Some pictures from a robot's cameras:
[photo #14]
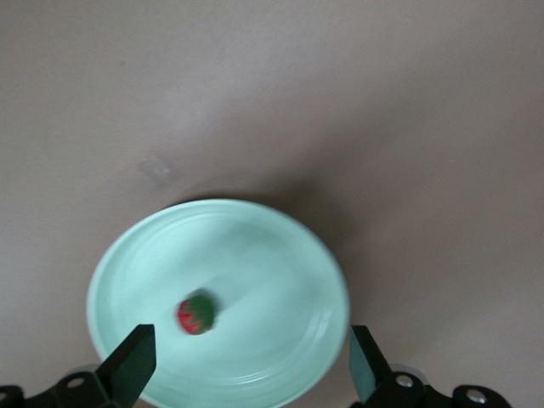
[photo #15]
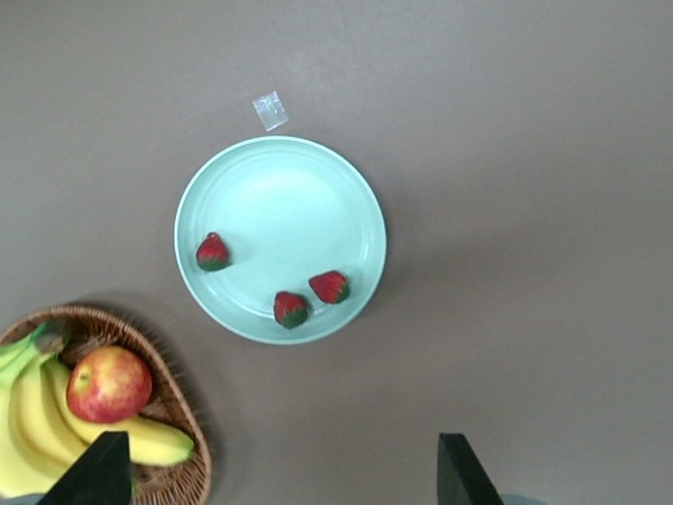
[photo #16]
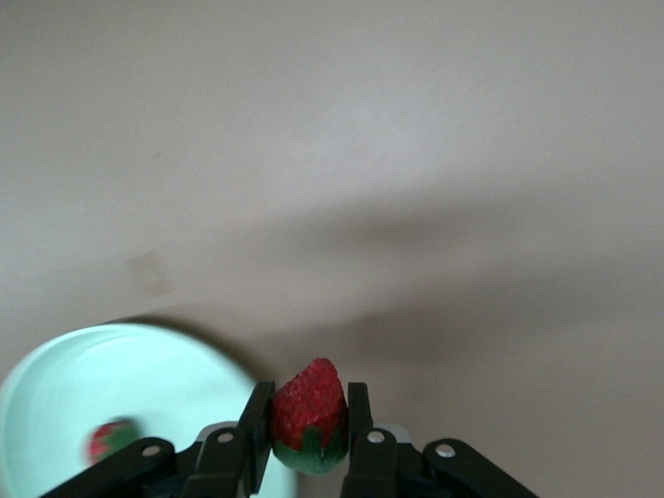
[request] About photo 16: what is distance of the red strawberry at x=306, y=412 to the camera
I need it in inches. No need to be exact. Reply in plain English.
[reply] The red strawberry at x=306, y=412 has a depth from the camera of 5 inches.
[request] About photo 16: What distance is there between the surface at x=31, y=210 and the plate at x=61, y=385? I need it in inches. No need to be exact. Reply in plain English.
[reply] Between the surface at x=31, y=210 and the plate at x=61, y=385, the distance is 5 inches.
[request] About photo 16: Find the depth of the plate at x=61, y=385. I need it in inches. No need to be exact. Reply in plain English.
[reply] The camera sees the plate at x=61, y=385 at a depth of 11 inches.
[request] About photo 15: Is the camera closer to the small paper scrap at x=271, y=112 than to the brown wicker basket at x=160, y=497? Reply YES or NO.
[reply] YES
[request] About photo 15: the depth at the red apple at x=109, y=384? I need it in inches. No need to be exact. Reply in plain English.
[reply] The depth of the red apple at x=109, y=384 is 19 inches.
